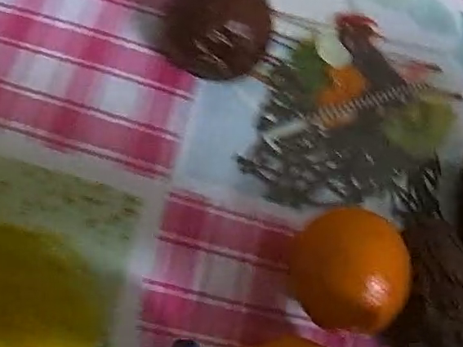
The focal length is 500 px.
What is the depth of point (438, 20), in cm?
19.8
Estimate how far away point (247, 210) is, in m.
0.149
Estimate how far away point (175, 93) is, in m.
0.147
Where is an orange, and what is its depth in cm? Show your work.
Location: (351, 270)
Edges: (343, 329), (357, 207)
Size in the image = √((357 − 343)² + (329 − 207)²) = 123 px
True size ≈ 3.2 cm
Distance = focal length × true size ÷ size in the image = 500 × 3.2 ÷ 123 = 13.0 cm
